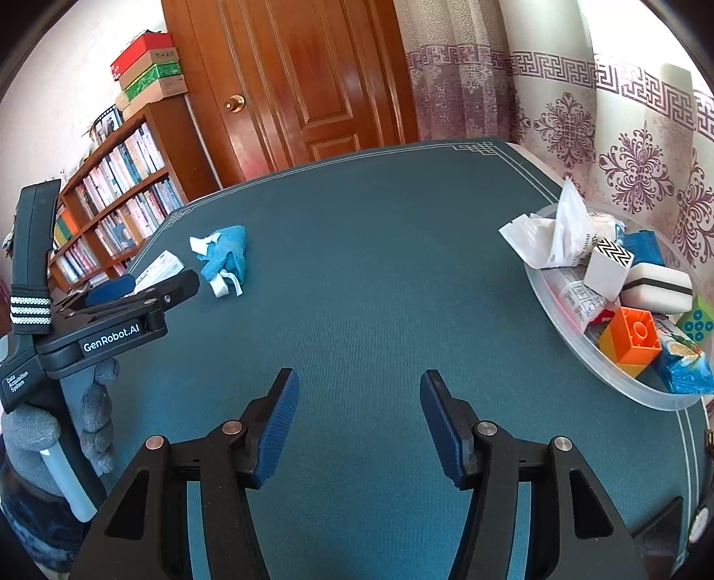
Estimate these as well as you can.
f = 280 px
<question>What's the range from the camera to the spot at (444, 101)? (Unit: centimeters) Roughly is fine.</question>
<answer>44 centimeters or so.</answer>
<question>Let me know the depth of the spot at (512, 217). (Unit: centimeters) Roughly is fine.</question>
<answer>I'd estimate 26 centimeters.</answer>
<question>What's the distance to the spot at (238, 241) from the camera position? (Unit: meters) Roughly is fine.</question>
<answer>The camera is 0.29 meters from the spot at (238, 241).</answer>
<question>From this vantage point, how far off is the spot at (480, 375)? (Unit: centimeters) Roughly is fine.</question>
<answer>About 16 centimeters from the camera.</answer>
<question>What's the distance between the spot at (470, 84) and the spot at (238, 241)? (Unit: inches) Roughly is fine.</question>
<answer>roughly 20 inches</answer>
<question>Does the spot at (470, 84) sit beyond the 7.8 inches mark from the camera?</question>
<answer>Yes.</answer>
